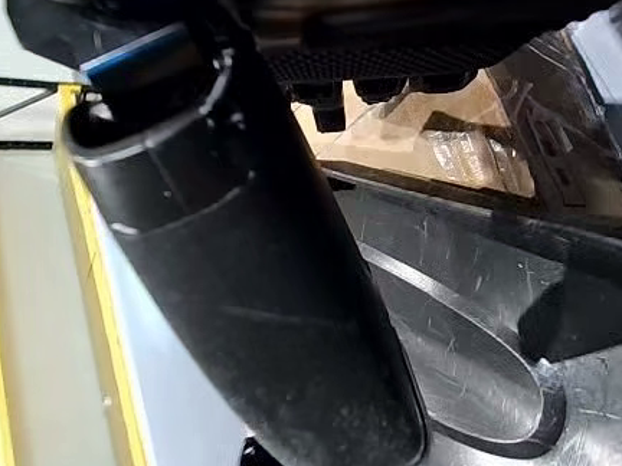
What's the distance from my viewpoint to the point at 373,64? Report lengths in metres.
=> 0.066 m
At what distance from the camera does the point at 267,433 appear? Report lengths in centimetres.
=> 7.7 cm
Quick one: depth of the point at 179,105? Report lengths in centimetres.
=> 5.3 cm
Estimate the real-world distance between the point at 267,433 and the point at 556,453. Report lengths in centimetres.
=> 10.3 cm
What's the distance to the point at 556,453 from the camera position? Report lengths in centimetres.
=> 13.1 cm
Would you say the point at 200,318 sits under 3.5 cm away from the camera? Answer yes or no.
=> no
